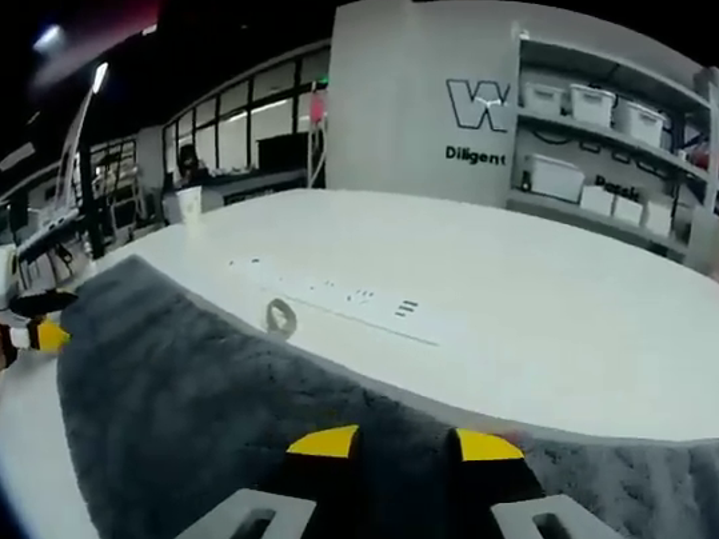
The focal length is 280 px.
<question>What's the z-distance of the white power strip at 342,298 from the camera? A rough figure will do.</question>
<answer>Close to 25 cm.</answer>
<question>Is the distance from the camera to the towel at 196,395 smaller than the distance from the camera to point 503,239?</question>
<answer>Yes.</answer>
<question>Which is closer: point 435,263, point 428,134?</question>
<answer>That's point 435,263.</answer>
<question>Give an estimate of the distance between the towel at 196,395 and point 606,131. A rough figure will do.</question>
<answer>196 cm</answer>
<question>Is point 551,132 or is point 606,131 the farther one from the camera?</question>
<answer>My answer is point 551,132.</answer>
